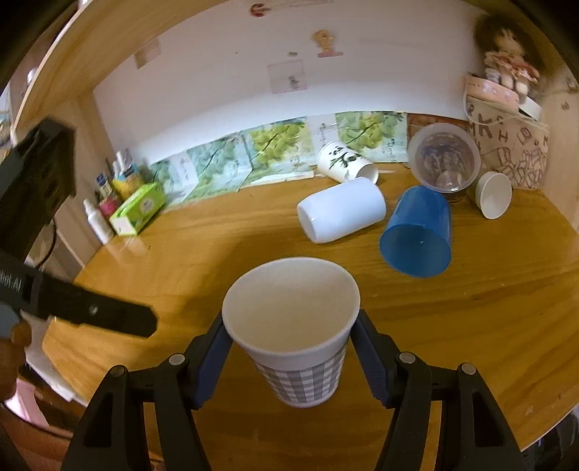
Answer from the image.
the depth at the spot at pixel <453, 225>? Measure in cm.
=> about 24 cm
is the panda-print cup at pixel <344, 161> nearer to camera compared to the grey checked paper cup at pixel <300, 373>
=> no
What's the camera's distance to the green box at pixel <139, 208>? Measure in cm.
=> about 40 cm
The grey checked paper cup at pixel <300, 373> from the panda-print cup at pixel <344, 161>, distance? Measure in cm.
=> about 30 cm
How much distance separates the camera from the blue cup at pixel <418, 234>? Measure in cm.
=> about 17 cm
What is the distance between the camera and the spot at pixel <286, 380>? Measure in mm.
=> about 93 mm
